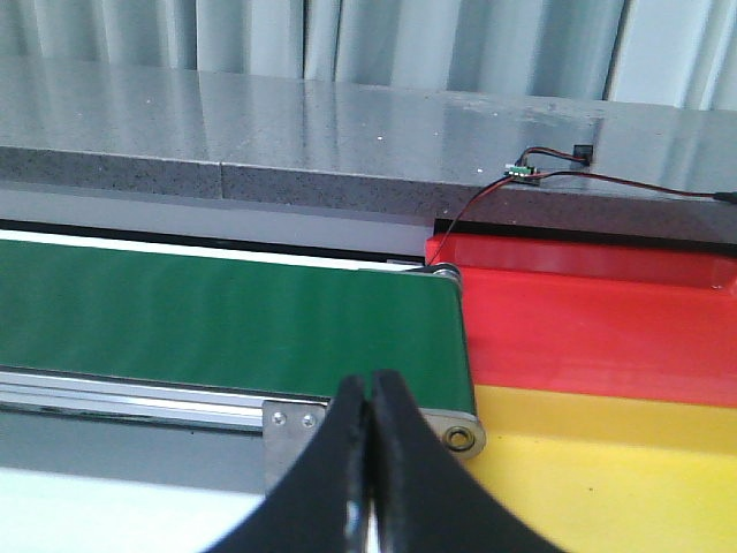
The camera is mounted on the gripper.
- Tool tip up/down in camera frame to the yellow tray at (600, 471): Down
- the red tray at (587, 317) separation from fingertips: 44.5 cm
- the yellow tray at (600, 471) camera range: 34.8 cm
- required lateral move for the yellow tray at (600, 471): Right
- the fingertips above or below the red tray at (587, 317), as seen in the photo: Below
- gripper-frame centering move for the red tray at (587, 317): Right by 19.6 cm, down by 15.6 cm
